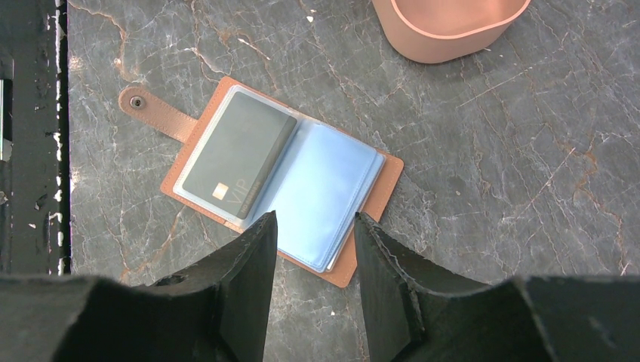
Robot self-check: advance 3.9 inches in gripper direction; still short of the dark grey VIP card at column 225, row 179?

no

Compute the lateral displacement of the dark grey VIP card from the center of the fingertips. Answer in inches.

left: 2.6 inches

